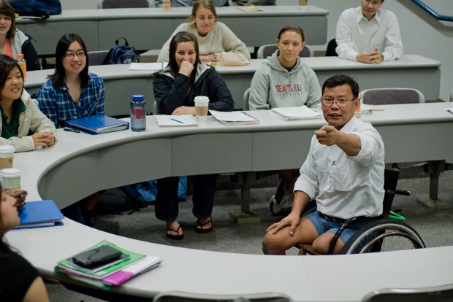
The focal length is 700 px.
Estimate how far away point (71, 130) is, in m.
3.939
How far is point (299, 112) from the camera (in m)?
4.367
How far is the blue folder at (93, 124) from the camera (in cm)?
397.7
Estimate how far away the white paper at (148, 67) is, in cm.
532.6
